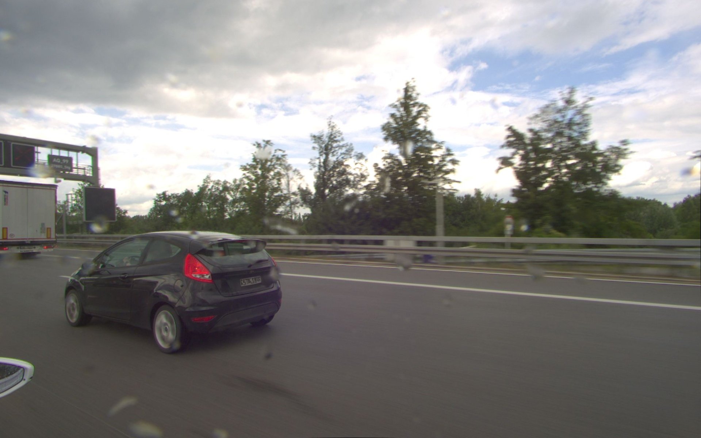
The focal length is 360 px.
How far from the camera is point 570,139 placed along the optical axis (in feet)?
89.2

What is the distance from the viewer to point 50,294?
8446mm

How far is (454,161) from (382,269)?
833 inches

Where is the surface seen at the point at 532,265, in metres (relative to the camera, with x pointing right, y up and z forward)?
(6.54, -1.39, 12.94)

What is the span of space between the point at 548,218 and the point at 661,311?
1983cm

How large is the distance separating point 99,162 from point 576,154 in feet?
135

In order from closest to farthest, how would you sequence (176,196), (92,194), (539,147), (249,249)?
(249,249)
(539,147)
(92,194)
(176,196)

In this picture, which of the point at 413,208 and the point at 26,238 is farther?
the point at 413,208

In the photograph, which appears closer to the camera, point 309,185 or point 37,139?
point 37,139

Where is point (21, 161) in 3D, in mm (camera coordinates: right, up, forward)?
(-26434, 4966, 28791)

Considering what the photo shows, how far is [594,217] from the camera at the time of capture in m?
31.3

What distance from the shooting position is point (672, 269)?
11915mm

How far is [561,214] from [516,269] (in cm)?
1633

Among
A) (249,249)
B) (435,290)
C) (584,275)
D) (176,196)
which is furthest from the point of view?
(176,196)

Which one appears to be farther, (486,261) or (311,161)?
(311,161)

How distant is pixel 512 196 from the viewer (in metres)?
27.6

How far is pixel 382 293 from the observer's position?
852 cm

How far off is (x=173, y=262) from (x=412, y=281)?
6846 mm

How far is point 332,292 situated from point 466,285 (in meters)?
3.64

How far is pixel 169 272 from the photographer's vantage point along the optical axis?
14.7 feet

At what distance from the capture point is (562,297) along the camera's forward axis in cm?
781

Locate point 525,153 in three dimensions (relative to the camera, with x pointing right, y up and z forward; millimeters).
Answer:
(12635, 5009, 25966)

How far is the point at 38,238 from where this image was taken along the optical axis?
18797 millimetres
